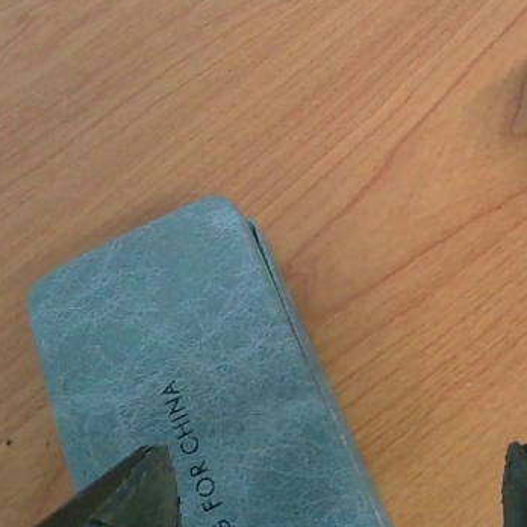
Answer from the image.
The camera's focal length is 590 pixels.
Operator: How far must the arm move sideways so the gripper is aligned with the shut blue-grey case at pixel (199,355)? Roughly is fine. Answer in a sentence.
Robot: The horizontal offset in the image from the tool tip to the shut blue-grey case at pixel (199,355) is 35 millimetres to the left.
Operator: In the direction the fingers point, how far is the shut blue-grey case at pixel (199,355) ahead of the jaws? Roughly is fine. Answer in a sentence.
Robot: The gripper's remaining advance to be level with the shut blue-grey case at pixel (199,355) is 55 millimetres.
